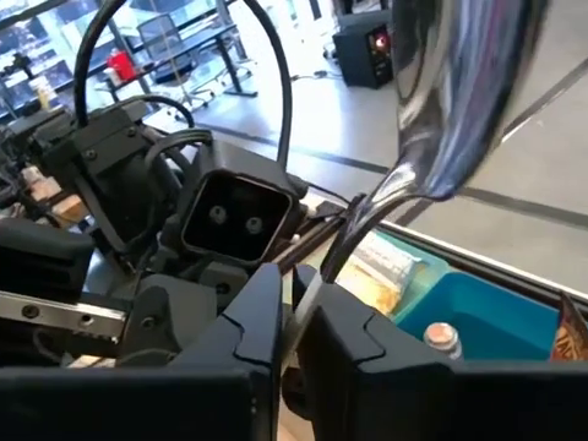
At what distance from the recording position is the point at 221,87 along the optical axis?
4837mm

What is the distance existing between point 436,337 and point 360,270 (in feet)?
0.546

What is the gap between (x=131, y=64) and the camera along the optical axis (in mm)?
3933

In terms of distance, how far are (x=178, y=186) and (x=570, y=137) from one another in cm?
255.9

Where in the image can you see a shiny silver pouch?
(455,110)

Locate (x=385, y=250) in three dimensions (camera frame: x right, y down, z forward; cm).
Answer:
(13.9, 4.6, 63.3)

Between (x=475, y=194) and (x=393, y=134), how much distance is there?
0.970 metres

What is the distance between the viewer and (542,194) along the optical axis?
1.981 meters

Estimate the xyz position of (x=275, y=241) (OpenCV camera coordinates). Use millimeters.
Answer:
(-10, 10, 192)

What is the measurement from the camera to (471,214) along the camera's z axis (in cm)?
201.7

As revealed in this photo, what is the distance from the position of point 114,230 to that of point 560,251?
1.865m

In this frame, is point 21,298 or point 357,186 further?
point 357,186

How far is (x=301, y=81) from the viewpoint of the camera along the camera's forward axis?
4626mm

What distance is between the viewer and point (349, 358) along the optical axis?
66 mm

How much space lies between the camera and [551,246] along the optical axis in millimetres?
1712

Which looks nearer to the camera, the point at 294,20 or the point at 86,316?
the point at 86,316

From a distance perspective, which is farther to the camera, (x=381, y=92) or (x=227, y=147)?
(x=381, y=92)

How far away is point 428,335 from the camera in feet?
1.650
